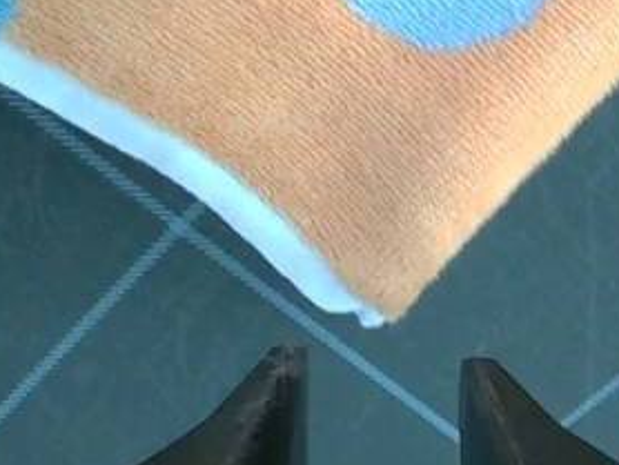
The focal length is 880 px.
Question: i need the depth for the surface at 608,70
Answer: roughly 0.150 m

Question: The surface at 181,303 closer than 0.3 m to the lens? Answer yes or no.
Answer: yes

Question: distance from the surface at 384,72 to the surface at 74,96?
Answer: roughly 0.051 m

